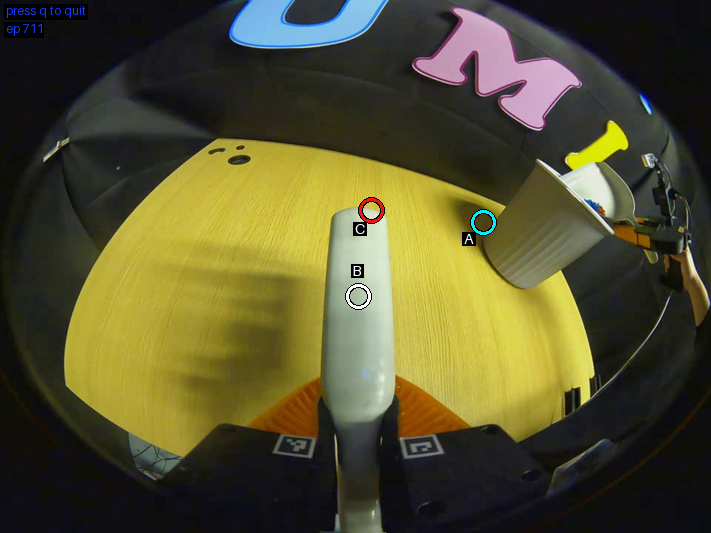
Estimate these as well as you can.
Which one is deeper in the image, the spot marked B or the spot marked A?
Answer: the spot marked A
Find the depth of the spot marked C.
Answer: 151 millimeters
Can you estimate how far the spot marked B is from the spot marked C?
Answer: 67 millimeters
